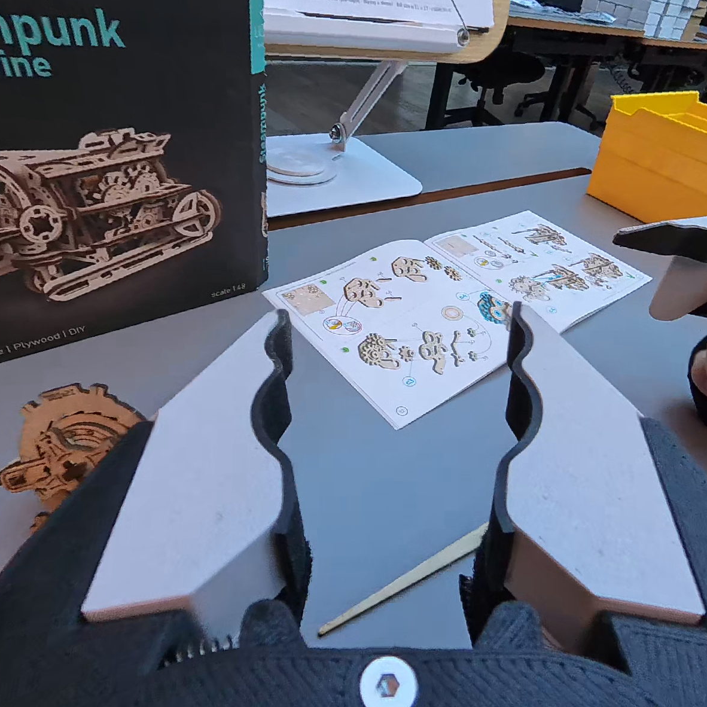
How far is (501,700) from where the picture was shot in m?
0.048

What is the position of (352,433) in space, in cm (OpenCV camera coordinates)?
(0.2, 4.1, 25.0)

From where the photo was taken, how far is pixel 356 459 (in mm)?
238

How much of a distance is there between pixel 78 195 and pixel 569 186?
0.511 meters

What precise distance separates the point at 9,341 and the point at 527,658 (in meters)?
0.285

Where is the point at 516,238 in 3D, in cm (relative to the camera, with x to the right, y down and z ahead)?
(15.5, -10.7, 43.4)

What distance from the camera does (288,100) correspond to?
130.47 inches

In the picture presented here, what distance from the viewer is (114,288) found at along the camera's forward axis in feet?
0.900

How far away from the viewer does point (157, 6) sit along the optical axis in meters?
0.207

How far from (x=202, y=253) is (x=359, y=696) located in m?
0.272

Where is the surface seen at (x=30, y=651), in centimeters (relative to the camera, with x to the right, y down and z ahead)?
(-3.7, 3.5, 6.2)

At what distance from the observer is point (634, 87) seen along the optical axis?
3.947m

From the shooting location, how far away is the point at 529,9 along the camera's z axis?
7.355 feet

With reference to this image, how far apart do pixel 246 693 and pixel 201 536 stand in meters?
0.026

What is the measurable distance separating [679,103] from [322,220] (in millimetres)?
493

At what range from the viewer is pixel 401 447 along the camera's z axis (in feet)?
0.806

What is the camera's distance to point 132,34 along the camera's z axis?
0.684ft
